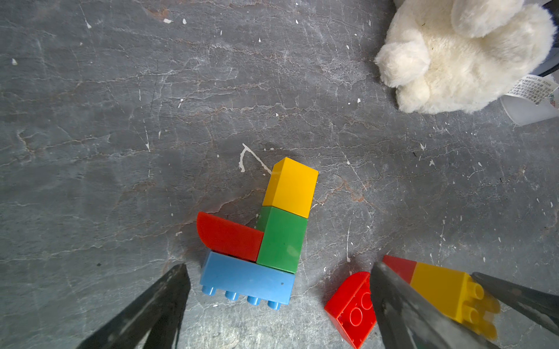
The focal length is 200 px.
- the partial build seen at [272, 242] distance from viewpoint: 14.3 centimeters
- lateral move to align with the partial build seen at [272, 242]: 0.5 centimeters left
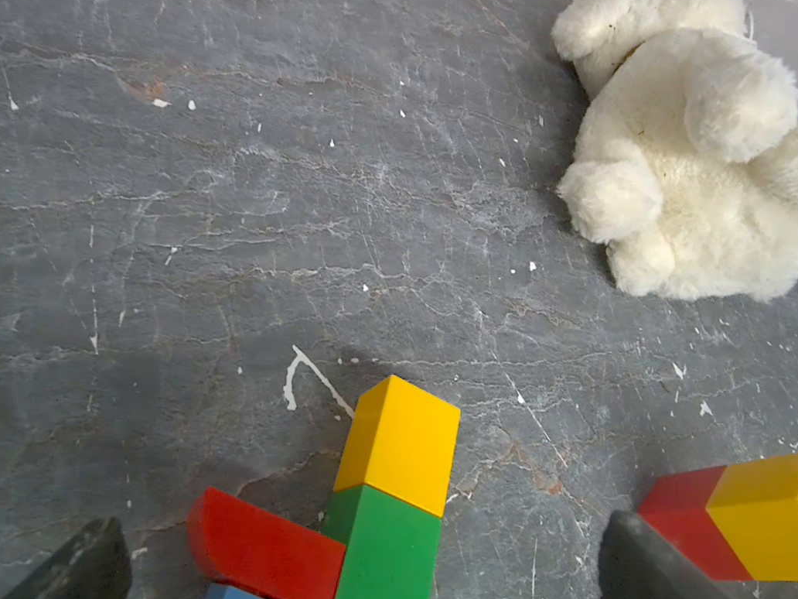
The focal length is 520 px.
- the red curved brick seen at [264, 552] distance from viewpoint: 15.4 centimeters
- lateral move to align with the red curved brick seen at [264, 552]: 2.9 centimeters left
